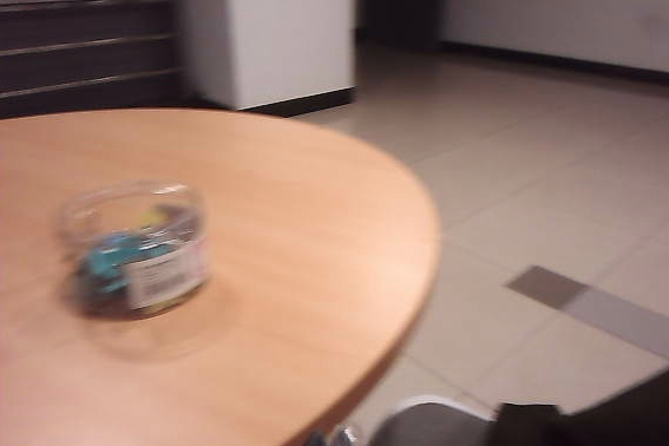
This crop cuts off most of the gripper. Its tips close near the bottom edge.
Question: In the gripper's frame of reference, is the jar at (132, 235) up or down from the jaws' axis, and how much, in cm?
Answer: 12.2cm down

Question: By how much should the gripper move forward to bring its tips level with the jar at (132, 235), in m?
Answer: roughly 0.265m

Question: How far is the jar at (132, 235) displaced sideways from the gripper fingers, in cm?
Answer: 17.0cm left

